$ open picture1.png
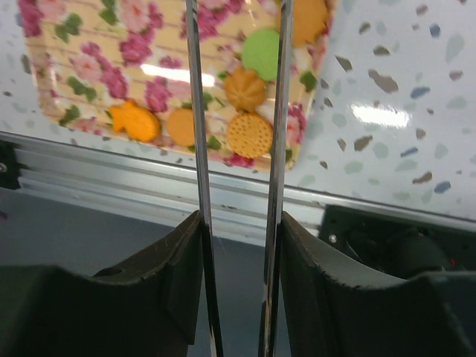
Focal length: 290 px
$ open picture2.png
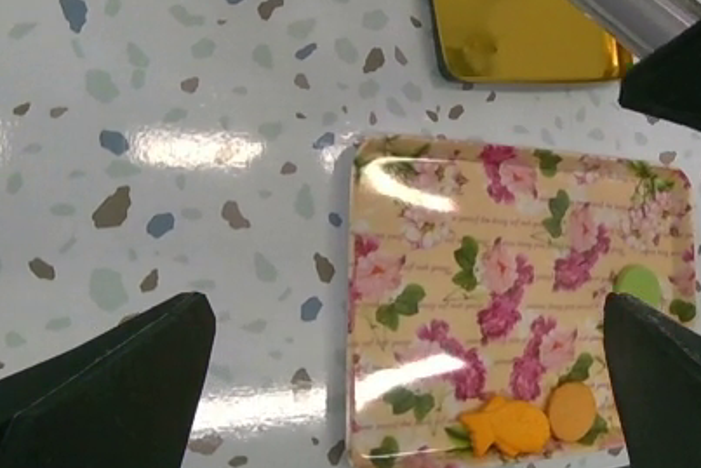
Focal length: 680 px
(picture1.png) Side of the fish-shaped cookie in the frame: left.
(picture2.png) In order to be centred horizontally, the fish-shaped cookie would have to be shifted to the left.
